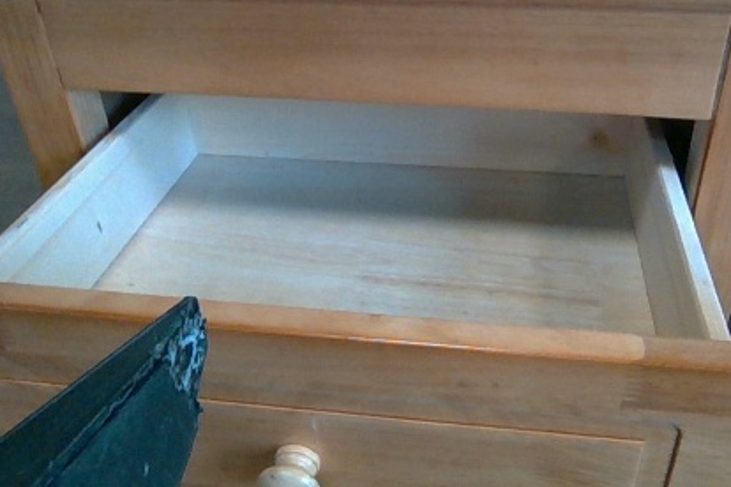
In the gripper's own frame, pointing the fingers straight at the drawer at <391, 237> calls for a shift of 33 mm to the left and 210 mm down.
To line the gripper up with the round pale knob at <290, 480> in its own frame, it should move 60 mm to the left and 169 mm down.
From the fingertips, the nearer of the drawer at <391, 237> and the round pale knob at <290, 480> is the round pale knob.
